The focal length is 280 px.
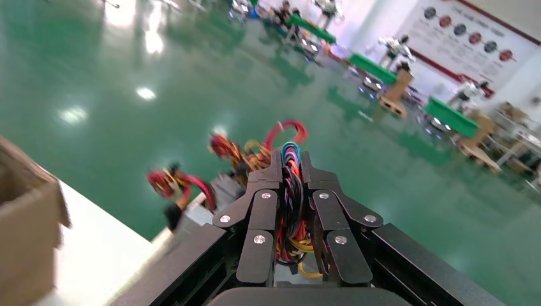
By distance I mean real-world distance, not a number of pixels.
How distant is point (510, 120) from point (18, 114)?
7799mm

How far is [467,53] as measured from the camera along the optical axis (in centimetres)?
605.1

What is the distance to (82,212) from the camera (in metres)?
0.608

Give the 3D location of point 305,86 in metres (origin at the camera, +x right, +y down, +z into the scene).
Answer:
(0.493, -1.040, 4.154)

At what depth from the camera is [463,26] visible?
5.891 meters

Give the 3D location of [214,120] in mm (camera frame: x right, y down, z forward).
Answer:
(-501, -304, 2403)

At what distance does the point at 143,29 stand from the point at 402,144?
3.766m

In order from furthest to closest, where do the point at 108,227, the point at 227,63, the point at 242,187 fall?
the point at 227,63
the point at 108,227
the point at 242,187

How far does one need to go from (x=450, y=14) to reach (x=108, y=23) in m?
6.485

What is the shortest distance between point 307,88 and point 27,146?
339.4 centimetres

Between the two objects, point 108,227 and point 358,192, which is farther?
point 358,192

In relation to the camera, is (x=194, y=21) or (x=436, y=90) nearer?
(x=194, y=21)

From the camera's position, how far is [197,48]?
3.444 meters

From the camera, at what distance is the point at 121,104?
2037 mm

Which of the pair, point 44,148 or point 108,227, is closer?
point 108,227

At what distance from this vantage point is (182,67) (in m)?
2.887

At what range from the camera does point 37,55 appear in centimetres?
204.4

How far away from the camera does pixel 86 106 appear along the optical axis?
1.853 m

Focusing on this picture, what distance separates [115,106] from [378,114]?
13.018 feet

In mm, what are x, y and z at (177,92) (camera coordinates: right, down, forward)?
(-849, -565, 2477)

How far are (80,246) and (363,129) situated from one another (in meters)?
3.783

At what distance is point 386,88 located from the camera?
5.491 meters

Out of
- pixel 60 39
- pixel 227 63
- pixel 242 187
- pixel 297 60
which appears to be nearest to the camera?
pixel 242 187
